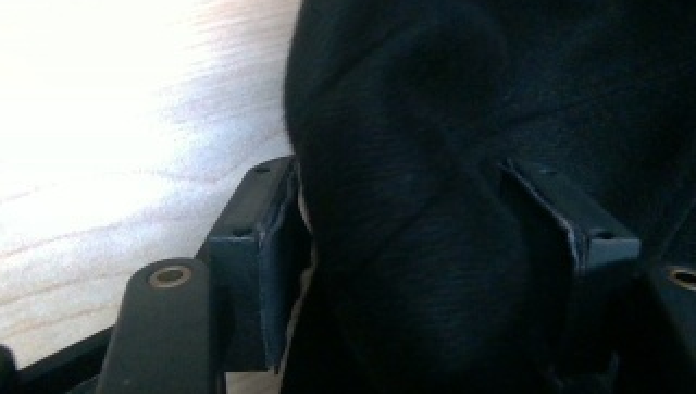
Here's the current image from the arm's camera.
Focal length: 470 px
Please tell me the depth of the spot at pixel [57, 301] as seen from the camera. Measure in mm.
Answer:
116 mm
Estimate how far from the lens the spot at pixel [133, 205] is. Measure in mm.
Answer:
124 mm
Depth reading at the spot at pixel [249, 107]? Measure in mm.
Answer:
134 mm
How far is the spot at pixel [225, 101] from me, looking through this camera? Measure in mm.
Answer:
134 mm
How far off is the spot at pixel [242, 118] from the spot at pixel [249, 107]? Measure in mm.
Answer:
4 mm
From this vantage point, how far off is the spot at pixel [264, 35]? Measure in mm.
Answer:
140 mm
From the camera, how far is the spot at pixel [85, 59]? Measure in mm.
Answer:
131 mm
